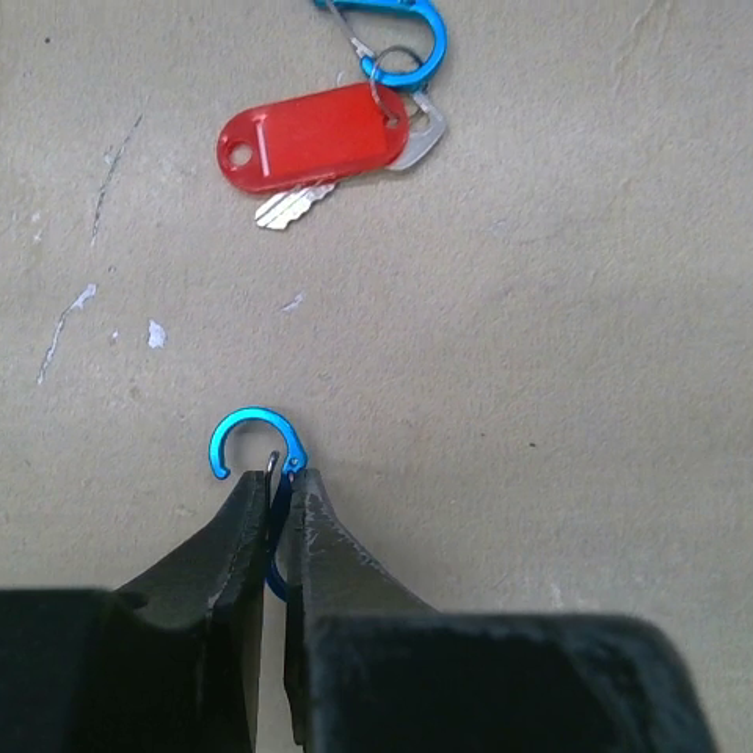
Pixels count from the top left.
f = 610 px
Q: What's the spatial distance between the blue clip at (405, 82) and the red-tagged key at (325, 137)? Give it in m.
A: 0.023
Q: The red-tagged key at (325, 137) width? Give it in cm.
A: 2.2
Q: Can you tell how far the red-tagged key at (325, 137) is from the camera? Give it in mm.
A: 152
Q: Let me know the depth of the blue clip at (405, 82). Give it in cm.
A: 14.9
